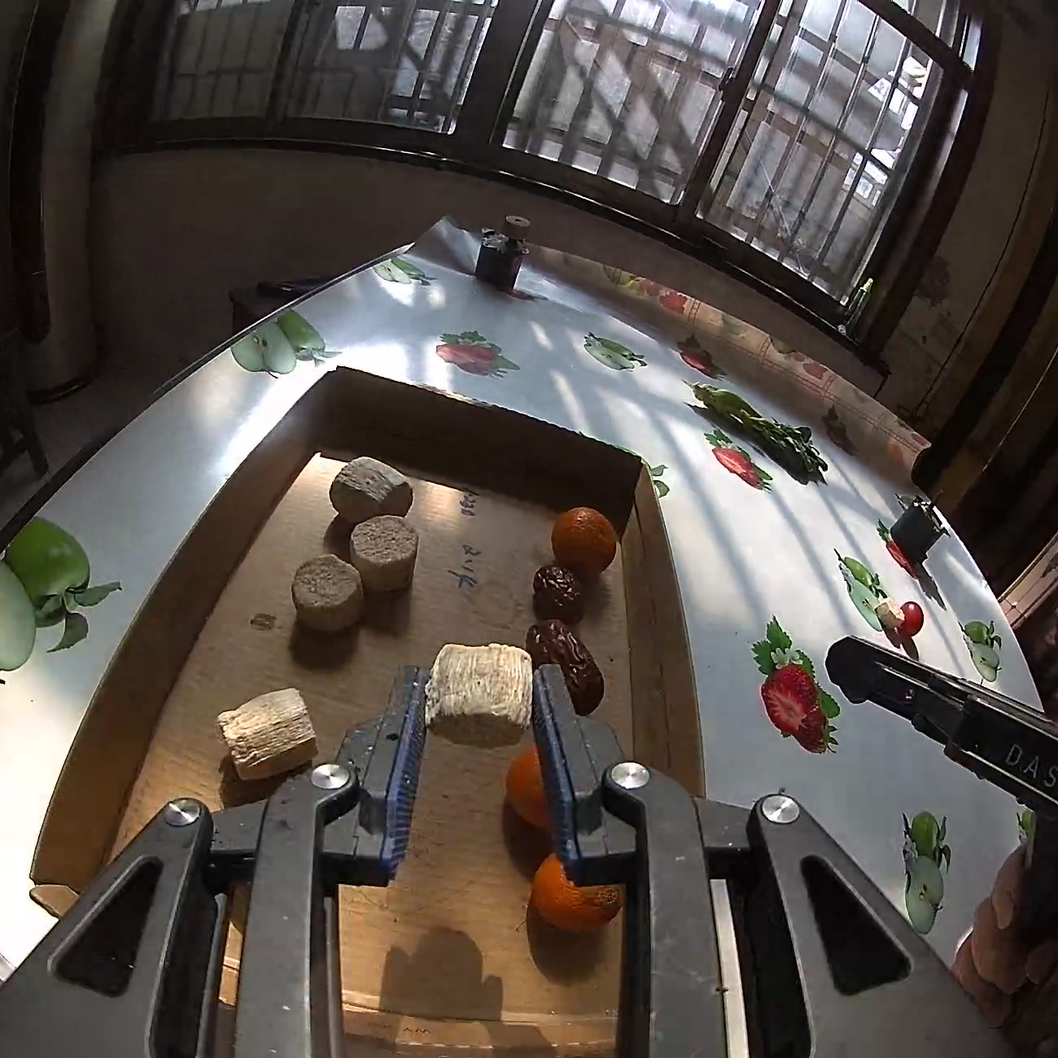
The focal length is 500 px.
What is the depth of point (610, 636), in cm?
23.9
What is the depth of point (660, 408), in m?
0.451
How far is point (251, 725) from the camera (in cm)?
14.0
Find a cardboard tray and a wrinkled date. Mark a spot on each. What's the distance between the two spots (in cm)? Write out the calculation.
Cardboard tray: at (448, 960), depth ≈ 12.3 cm
Wrinkled date: at (552, 644), depth ≈ 19.8 cm
Difference in the image plane ≈ 10.5 cm
Depth difference = 19.8 − 12.3 = 7.5 cm
Distance = √(difference in the image plane² + depth difference²) = √(10.5² + 7.5²) = 12.9 cm
